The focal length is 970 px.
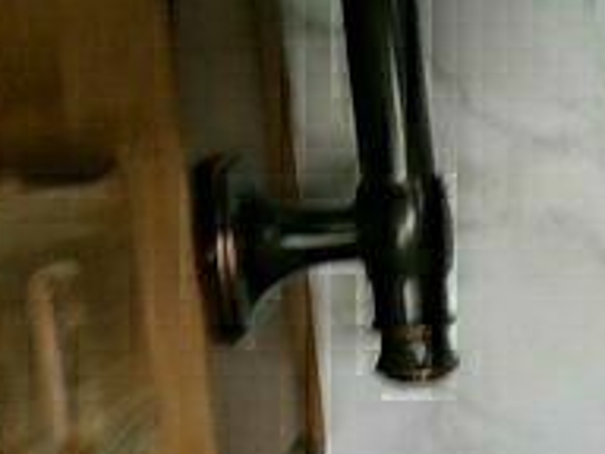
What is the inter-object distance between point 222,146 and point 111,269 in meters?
0.06

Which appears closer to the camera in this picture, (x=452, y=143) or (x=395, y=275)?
(x=395, y=275)

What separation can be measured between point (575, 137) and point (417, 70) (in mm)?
95

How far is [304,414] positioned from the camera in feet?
1.11

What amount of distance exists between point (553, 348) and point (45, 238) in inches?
8.29

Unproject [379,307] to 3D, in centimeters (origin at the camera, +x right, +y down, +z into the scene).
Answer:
(2.2, 2.3, 27.4)

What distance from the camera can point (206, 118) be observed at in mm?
257

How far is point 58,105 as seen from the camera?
0.770 feet

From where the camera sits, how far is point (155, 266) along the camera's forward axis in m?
0.23

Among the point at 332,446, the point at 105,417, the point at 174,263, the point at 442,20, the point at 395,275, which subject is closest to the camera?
the point at 105,417

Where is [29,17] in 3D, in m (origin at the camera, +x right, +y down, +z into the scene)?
(-0.065, -0.050, 0.234)

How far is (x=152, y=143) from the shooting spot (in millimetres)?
232

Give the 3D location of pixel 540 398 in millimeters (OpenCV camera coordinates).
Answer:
(86, 62, 350)

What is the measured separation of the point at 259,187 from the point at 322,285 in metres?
0.08

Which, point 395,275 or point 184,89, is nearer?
point 184,89

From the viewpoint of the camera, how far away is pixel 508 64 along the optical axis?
337 mm

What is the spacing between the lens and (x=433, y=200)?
268 millimetres

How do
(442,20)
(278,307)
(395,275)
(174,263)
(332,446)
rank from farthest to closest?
1. (332,446)
2. (442,20)
3. (278,307)
4. (395,275)
5. (174,263)

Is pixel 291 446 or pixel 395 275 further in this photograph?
pixel 291 446

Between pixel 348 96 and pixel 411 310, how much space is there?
0.353ft

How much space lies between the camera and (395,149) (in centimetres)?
26.6

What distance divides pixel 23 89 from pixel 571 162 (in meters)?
0.19

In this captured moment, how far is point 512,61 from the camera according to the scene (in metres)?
0.34
